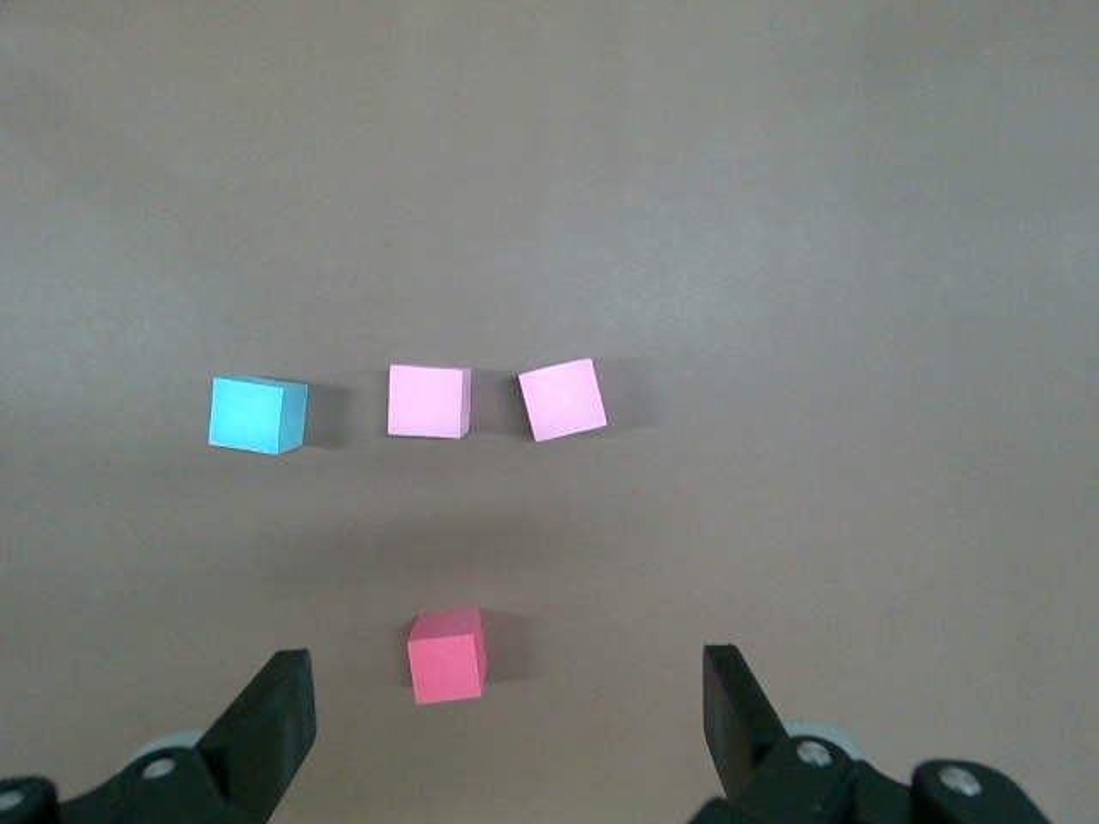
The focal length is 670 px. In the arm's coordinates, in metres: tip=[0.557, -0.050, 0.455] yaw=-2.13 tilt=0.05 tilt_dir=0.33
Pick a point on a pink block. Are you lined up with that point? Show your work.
Pink block: pixel (562, 395)
Where the gripper would land: (557, 437)
Error right in the image ≈ 0.007 m
Error up in the image ≈ 0.042 m
Image right, in the arm's axes = (cos(yaw), sin(yaw)) = (cos(-2.13), sin(-2.13)) = (-0.531, -0.848)
Image up, in the arm's axes = (-sin(yaw), cos(yaw)) = (0.848, -0.531)
Move = error right × image right + error up × image up = 0.007 × (-0.531, -0.848) + 0.042 × (0.848, -0.531) = (0.032, -0.028) m
Target = tip + move = (0.557, -0.050) + (0.032, -0.028) = (0.589, -0.078) m
Distance to move = √(0.032² + (-0.028)²) = 0.043 m
Lined up (within 0.02 m)? 0.043 ≥ 0.02, so no
